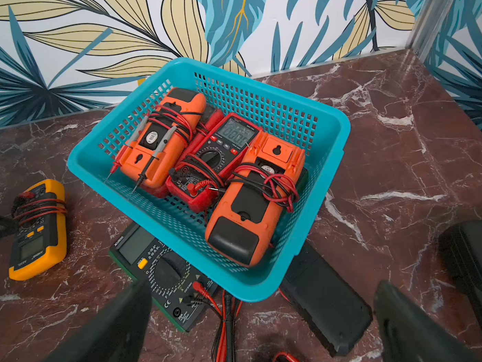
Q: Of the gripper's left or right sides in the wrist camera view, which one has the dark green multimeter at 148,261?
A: Left.
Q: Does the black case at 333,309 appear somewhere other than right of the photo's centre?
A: No.
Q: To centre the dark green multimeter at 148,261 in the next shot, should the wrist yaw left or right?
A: Left.
